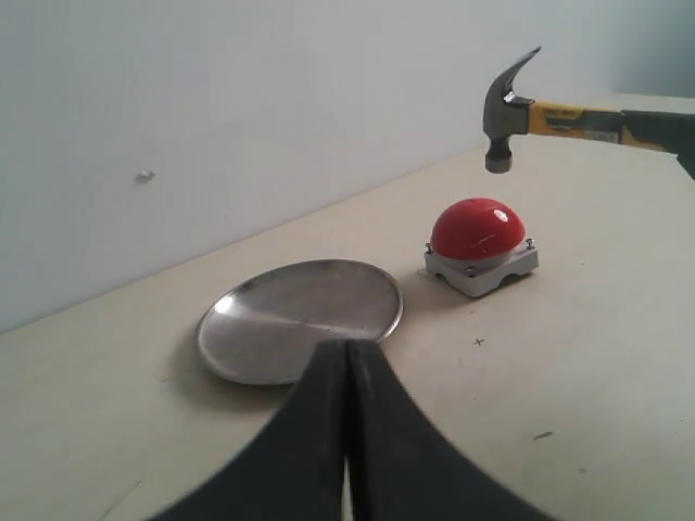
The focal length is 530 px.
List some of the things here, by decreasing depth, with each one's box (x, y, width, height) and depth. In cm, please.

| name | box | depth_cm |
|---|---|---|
| silver metal plate | [198, 259, 205, 126] | 51.8 |
| red dome button | [430, 198, 96, 62] | 50.5 |

